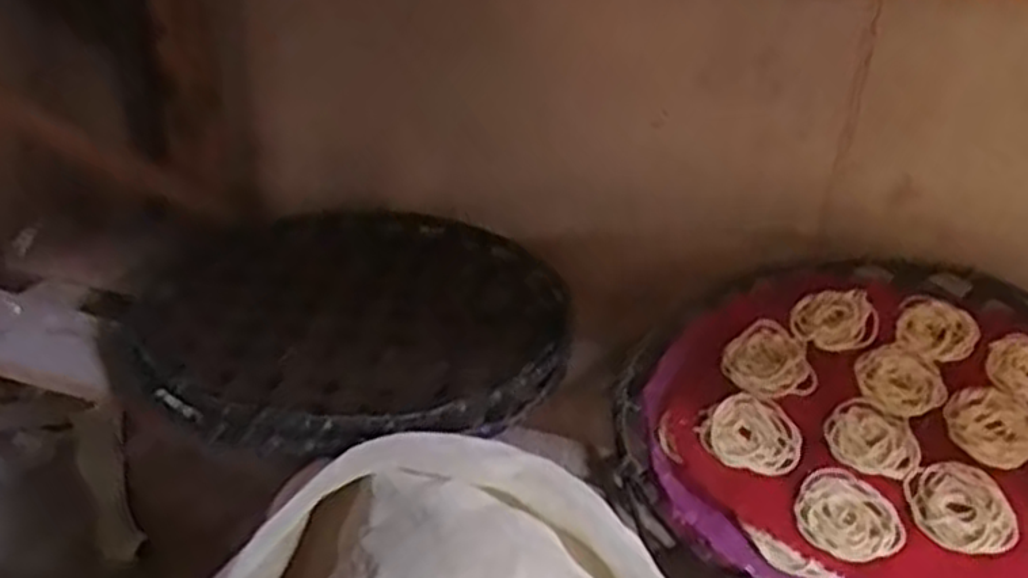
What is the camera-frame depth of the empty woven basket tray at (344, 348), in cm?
75.4
